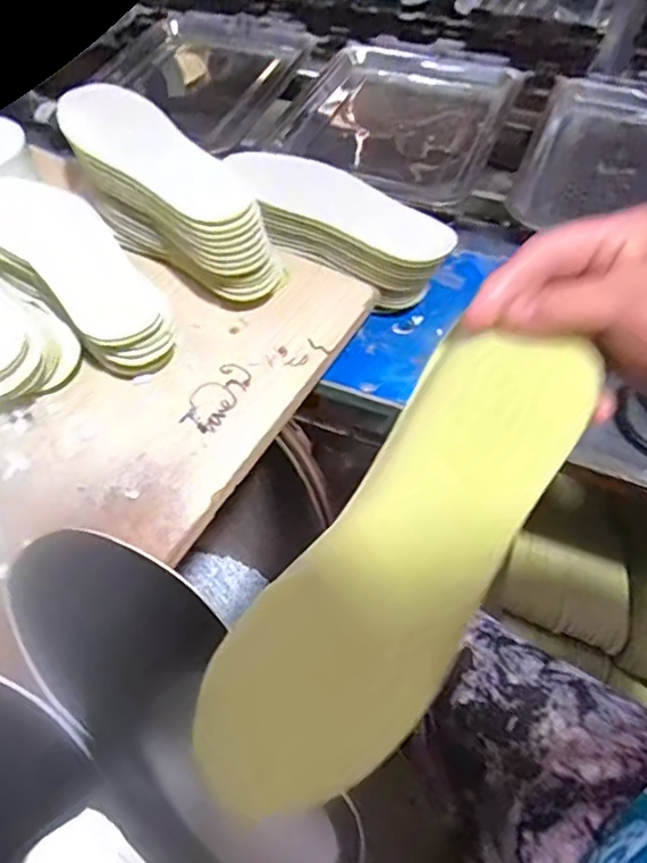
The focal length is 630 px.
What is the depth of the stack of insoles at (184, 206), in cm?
59.2
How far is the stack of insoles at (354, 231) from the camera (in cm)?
64.8
